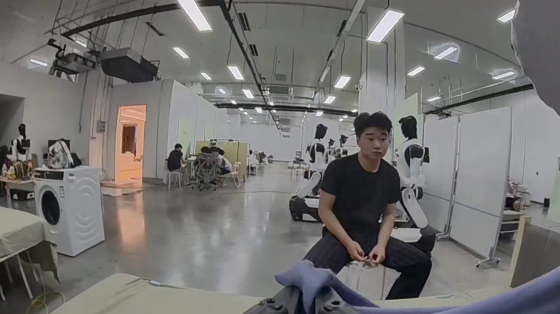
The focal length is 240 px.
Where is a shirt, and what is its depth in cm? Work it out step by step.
Location: (363, 193)
Endpoints: (332, 209), (398, 174)
Span in pixels = √((398 - 332)² + (209 - 174)²) = 75 px
Physical span ≈ 45.1 cm
Distance = focal length × physical span / span in pixels = 240 × 45.1 / 75 = 144.3 cm
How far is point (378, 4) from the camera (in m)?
4.532
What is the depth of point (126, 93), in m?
5.419
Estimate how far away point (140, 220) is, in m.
3.157
